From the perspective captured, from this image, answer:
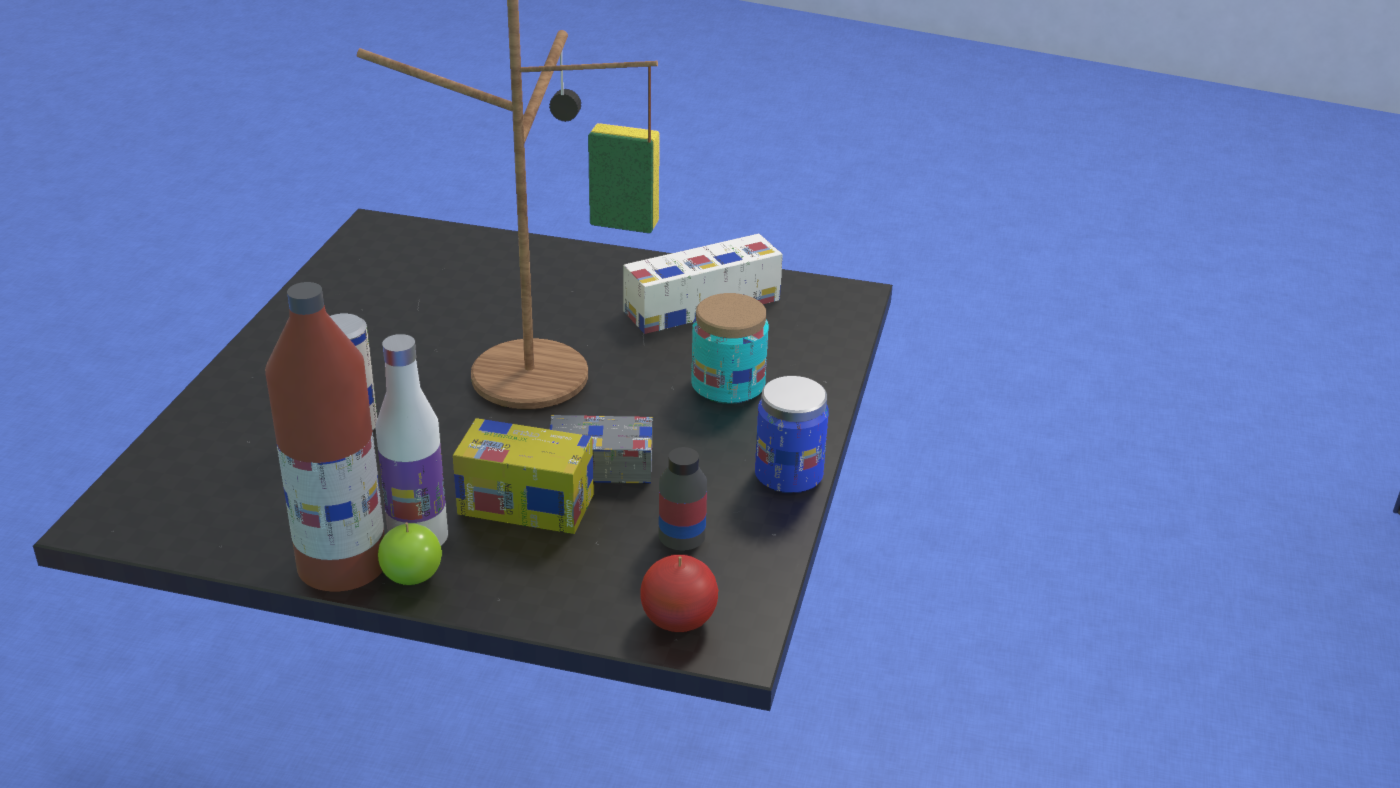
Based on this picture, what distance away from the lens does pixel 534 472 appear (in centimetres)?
153.9

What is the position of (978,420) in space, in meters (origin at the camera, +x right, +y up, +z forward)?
(0.576, -0.055, 3.184)

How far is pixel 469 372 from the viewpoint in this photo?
181.7 cm

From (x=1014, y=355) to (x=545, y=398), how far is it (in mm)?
1862

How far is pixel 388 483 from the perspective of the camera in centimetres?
149.9

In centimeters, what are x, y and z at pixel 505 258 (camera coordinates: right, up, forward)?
(-25.9, 18.0, 204.8)

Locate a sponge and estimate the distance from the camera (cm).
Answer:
[623, 178], 163.7 cm

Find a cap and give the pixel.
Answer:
(565, 105)

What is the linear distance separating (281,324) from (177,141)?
2.56 metres

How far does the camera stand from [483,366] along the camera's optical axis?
1803mm

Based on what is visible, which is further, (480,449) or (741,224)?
(741,224)

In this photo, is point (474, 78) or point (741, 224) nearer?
point (741, 224)

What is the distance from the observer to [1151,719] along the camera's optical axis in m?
2.49

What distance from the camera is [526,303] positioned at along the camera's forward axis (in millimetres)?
1747

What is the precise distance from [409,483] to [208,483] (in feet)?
0.90

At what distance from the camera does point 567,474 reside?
5.022 feet

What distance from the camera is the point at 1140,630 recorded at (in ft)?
8.74

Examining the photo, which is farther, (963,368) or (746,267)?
(963,368)

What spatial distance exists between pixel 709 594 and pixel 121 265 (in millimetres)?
2647
